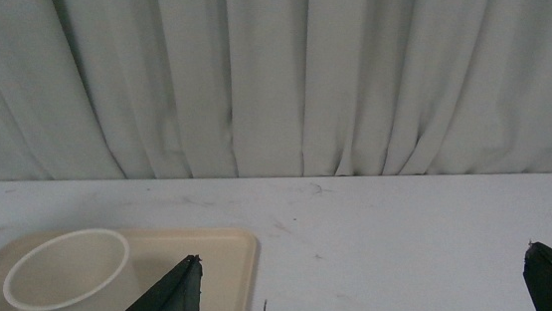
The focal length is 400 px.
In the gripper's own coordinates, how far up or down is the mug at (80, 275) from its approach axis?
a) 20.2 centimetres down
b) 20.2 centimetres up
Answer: a
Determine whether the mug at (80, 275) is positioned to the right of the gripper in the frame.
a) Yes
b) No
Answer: b
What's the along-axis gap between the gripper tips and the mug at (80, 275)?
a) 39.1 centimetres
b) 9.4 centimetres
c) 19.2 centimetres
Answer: c
